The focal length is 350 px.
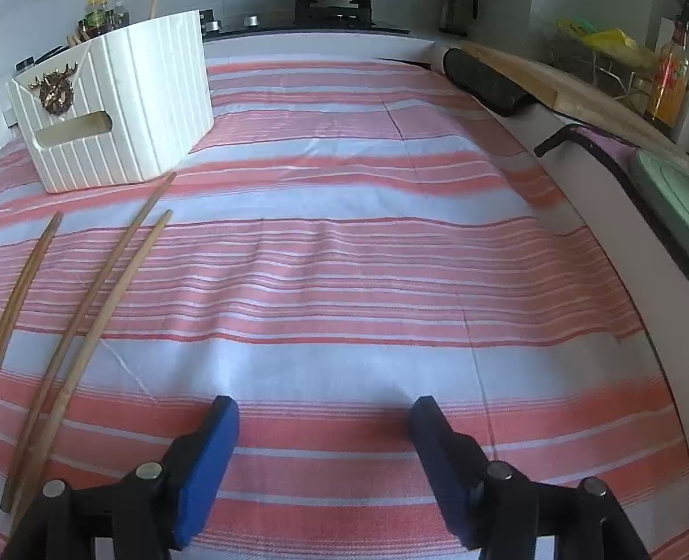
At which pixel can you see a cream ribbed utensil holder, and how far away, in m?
(120, 100), 0.179 m

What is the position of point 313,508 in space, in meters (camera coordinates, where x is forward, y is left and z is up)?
(0.094, 0.009, -0.073)

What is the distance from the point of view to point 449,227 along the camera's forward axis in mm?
193

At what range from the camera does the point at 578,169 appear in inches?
7.59

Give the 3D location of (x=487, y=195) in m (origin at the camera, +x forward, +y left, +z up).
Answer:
(0.211, -0.094, 0.056)

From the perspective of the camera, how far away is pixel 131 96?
7.16 inches

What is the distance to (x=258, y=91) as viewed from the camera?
375mm

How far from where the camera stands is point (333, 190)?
214 mm

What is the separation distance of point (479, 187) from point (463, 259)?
0.073 meters

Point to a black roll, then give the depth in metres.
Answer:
[488, 83], 0.319 metres

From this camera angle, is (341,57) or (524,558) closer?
(524,558)

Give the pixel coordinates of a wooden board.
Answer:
(572,89)

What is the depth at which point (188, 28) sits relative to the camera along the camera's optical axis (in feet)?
0.686

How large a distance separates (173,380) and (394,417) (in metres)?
0.087

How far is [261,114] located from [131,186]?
0.152 m

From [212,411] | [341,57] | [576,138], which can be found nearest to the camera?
[212,411]

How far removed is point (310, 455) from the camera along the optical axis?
107 mm

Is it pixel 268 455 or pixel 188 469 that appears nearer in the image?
pixel 188 469

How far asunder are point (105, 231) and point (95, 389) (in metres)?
0.118

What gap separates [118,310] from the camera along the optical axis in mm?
145
